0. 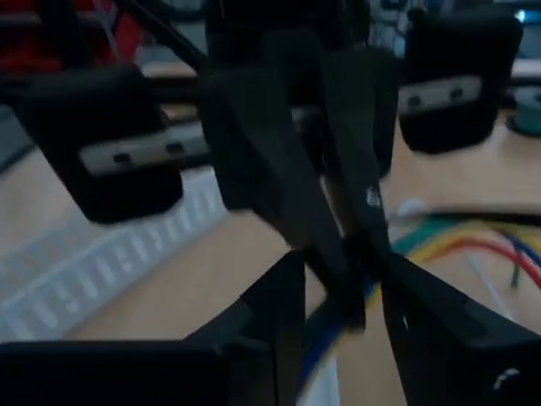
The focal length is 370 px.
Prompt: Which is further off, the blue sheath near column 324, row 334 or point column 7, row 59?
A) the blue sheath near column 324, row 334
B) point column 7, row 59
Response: B) point column 7, row 59

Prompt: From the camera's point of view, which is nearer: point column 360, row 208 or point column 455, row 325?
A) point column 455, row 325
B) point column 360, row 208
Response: A) point column 455, row 325

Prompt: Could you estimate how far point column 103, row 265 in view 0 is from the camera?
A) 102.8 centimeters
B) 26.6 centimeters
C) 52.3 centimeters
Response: B) 26.6 centimeters

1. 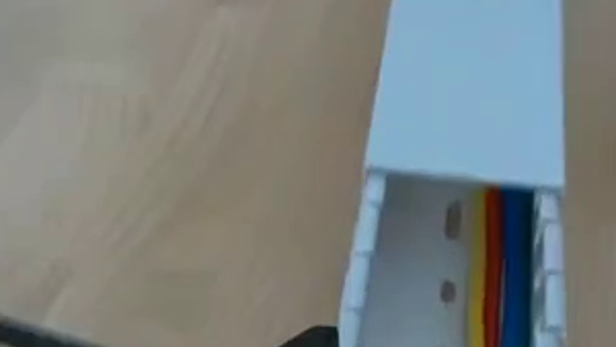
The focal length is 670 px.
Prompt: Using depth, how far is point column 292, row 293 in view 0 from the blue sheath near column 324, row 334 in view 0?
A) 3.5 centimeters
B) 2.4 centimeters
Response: A) 3.5 centimeters

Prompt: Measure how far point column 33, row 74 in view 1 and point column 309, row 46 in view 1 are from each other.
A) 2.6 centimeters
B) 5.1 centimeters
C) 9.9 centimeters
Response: C) 9.9 centimeters

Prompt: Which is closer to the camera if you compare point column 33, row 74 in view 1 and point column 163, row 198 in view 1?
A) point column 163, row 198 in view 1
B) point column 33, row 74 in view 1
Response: A) point column 163, row 198 in view 1

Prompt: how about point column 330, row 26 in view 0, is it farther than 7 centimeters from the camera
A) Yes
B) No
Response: A) Yes

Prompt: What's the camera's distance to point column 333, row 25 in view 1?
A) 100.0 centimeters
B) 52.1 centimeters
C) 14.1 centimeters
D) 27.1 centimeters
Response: D) 27.1 centimeters

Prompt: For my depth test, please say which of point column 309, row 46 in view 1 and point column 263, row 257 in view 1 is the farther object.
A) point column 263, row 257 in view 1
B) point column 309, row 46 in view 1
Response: B) point column 309, row 46 in view 1

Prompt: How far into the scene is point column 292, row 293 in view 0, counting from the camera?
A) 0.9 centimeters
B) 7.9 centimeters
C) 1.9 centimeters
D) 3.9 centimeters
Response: B) 7.9 centimeters

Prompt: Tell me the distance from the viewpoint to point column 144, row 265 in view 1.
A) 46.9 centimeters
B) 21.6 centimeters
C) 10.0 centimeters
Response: B) 21.6 centimeters

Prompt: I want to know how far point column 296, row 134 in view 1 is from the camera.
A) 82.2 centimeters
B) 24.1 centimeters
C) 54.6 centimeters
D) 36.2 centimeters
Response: B) 24.1 centimeters

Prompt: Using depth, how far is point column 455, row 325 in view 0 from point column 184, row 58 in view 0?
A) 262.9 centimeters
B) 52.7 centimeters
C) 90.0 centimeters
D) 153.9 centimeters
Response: B) 52.7 centimeters

